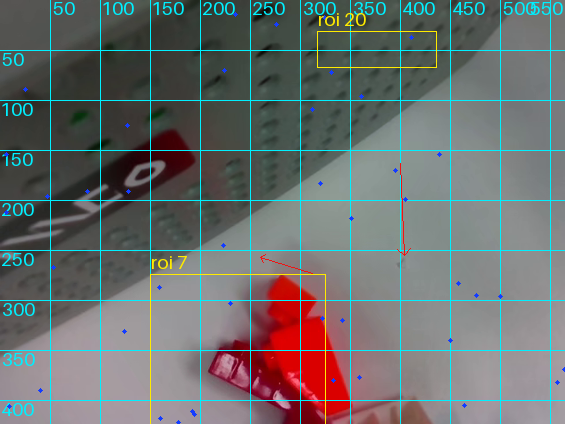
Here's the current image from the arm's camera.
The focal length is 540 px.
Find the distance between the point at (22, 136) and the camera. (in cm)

It's about 6.9 cm away.

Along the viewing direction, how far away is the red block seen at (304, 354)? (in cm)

18.2 cm.

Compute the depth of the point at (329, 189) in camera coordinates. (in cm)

20.7 cm from the camera.

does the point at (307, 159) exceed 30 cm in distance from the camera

No

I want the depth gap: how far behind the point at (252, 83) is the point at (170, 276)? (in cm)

The point at (170, 276) sits 10.5 cm further back.

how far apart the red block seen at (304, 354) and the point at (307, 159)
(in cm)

Close to 6.6 cm.

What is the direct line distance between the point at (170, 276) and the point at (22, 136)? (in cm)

Just about 13.5 cm.

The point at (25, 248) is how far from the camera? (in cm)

Maybe 10.2 cm.

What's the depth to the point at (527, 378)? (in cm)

It's roughly 19.6 cm from the lens.

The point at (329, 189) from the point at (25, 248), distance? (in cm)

That's roughly 12.6 cm.

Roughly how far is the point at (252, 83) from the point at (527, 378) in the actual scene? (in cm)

Just about 16.1 cm.

